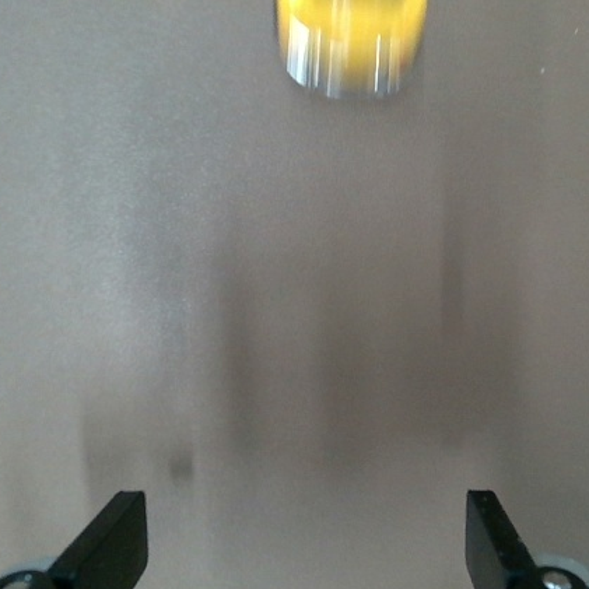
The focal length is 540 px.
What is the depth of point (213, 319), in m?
0.177
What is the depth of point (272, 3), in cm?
17.1
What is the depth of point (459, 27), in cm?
18.2
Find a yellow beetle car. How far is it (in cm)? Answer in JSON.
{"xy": [351, 10], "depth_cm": 15.3}
